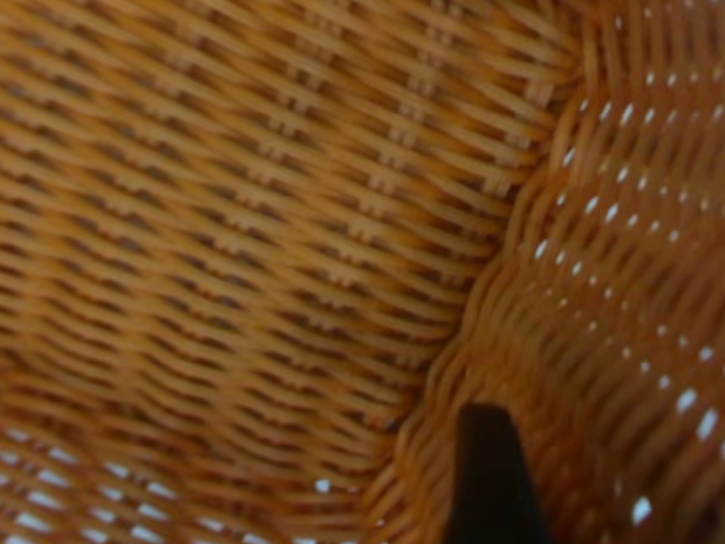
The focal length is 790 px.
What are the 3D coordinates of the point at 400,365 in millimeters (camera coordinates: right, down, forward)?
(9, 21, 180)

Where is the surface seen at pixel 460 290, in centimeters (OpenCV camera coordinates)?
(2.1, 0.4, 17.5)

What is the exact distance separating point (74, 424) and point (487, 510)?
0.12 m

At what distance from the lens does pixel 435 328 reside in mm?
177

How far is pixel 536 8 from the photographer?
15.7 centimetres

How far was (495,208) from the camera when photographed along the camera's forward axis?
0.17 metres

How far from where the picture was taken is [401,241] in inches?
6.71

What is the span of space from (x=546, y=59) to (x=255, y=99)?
59 mm

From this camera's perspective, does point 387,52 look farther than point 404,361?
No

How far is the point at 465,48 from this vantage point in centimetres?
15.9

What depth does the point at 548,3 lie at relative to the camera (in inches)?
6.13

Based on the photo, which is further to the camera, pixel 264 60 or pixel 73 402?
pixel 73 402

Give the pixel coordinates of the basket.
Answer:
(258, 208)

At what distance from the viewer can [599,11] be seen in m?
0.15

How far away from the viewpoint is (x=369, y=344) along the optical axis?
0.18 metres

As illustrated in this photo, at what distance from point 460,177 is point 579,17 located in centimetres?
3.8

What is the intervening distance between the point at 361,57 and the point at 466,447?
0.08 meters
